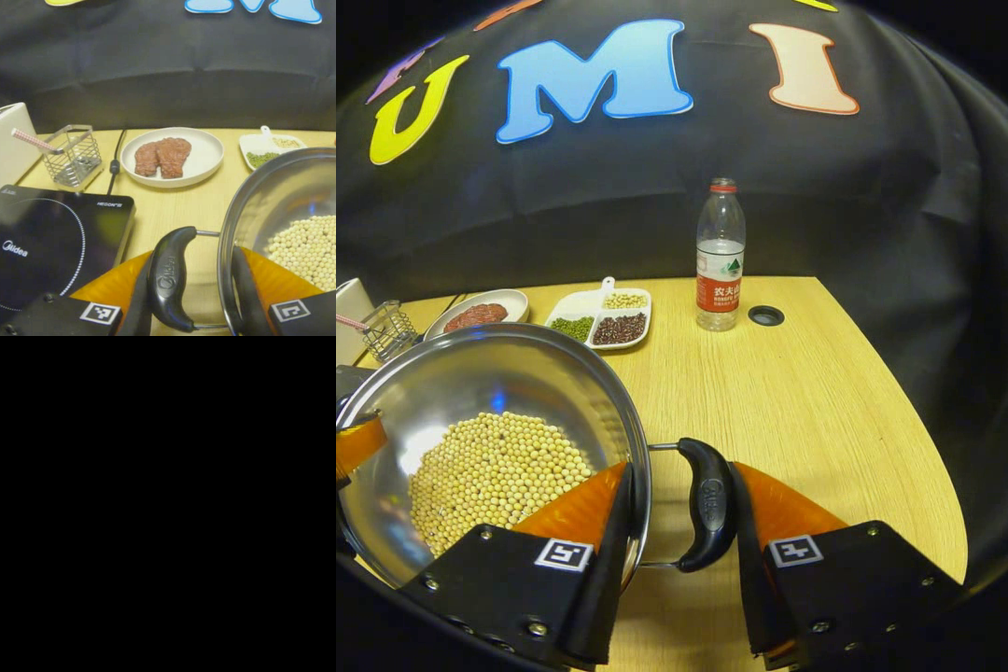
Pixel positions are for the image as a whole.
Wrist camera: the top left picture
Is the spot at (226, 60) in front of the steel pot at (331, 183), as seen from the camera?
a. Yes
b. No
b
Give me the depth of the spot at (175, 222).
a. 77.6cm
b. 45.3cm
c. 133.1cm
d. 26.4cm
d
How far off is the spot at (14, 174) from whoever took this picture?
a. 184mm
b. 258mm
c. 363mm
c
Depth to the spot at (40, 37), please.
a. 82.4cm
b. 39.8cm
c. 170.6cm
b
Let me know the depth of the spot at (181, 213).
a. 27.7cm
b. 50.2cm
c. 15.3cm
a
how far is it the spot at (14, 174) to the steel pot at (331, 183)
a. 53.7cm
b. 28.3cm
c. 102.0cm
a
